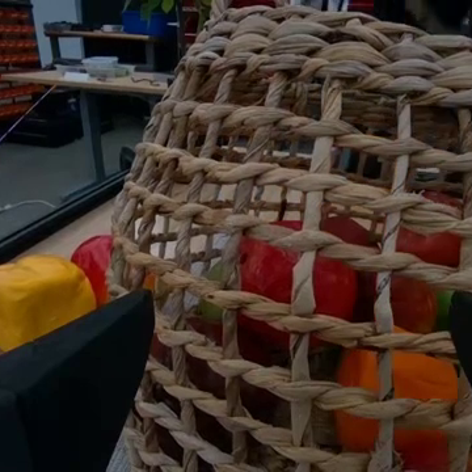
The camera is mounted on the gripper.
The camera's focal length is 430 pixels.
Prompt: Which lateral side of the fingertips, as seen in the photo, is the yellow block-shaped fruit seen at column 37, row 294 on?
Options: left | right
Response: left

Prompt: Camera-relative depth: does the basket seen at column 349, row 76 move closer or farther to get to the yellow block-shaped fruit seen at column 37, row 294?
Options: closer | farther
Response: farther

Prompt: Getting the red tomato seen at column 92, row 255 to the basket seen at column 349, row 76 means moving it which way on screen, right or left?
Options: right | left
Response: right

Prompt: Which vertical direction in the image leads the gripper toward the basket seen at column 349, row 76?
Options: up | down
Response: up

